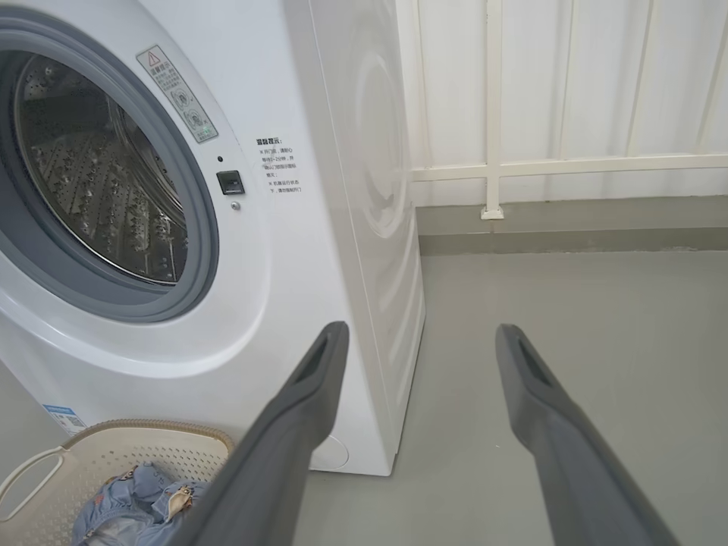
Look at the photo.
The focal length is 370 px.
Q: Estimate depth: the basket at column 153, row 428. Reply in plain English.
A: It's 561 millimetres away.
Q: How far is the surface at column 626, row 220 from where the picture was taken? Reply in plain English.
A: Its depth is about 952 millimetres.
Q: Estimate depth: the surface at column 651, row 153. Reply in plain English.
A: The camera is 931 millimetres from the surface at column 651, row 153.
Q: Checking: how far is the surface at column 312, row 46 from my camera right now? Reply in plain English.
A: Roughly 294 millimetres.
